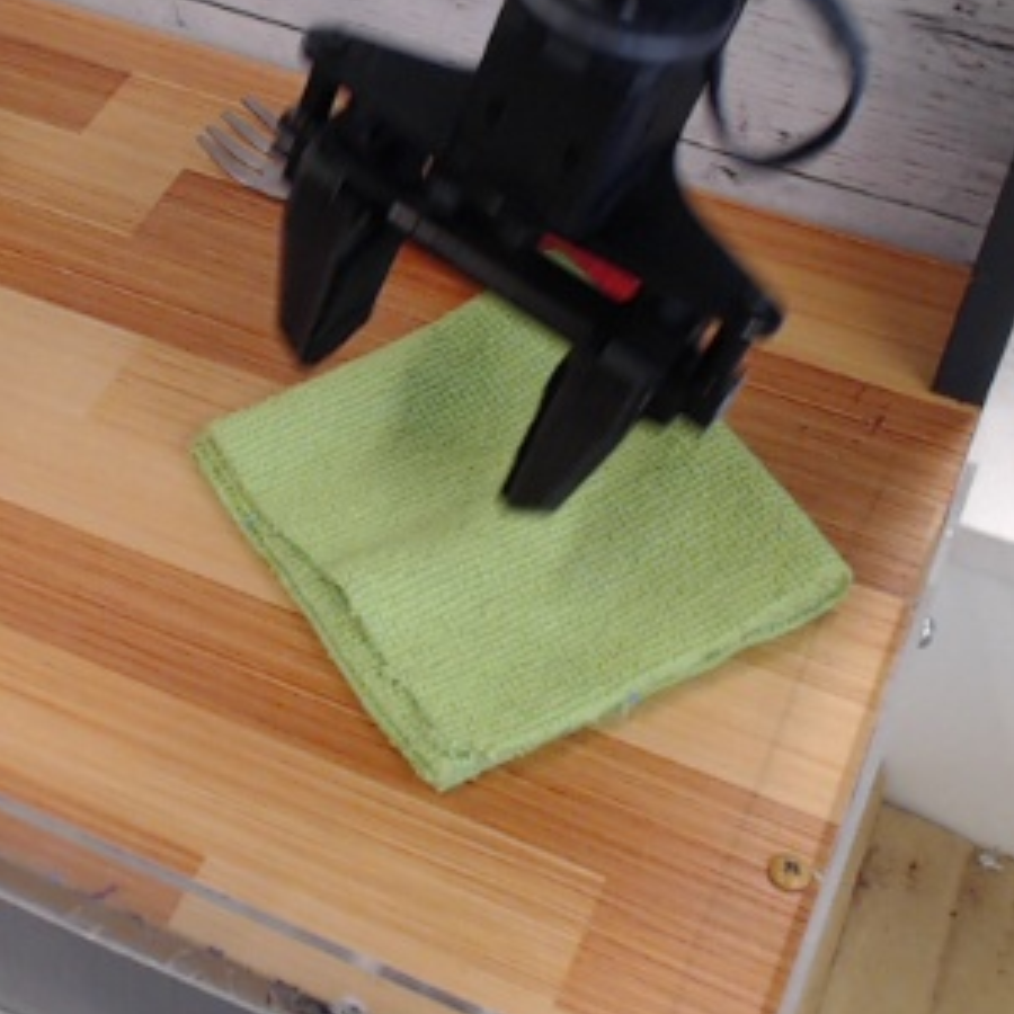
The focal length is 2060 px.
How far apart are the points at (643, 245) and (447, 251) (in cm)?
4.2
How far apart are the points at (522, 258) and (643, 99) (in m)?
0.048
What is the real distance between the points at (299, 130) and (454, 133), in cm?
3.6
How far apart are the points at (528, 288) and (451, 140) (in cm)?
3.3
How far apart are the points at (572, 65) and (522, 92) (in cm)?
1.2
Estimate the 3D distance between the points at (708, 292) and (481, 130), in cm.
4.9
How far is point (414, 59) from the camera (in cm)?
39.3
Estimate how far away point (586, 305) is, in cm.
38.2
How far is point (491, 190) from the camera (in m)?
0.370
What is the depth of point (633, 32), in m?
0.333
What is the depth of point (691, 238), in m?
0.372
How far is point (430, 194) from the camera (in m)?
0.395
